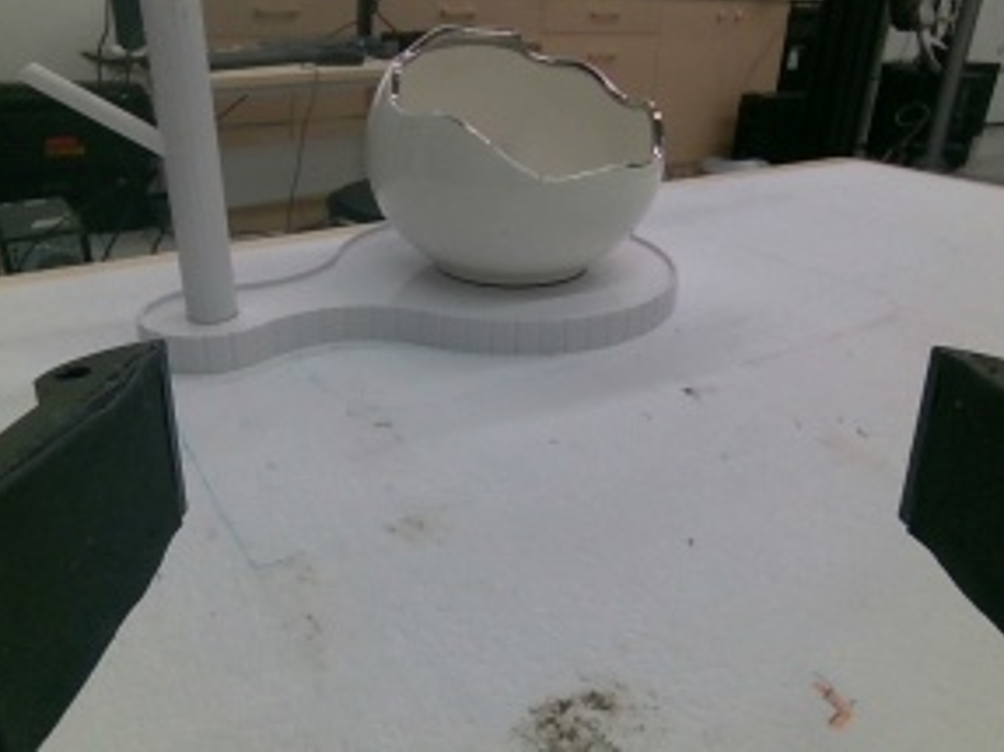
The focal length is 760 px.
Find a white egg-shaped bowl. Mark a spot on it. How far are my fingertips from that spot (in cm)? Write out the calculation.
Where the fingertips would meet: pixel (534, 375), depth ≈ 11.2 cm
White egg-shaped bowl: pixel (505, 197), depth ≈ 30.2 cm
Ahead = object depth − fingertip depth = 30.2 − 11.2 = 19.0 cm
Right of the fingertips ≈ 0.7 cm
Down from the fingertips ≈ -5.9 cm
Straight-line distance = √(ahead² + right² + down²) = √(19.0² + 0.7² + (-5.9)²) = 19.9 cm
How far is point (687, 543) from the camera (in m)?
0.20
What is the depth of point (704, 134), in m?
3.44
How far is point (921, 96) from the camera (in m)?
3.51
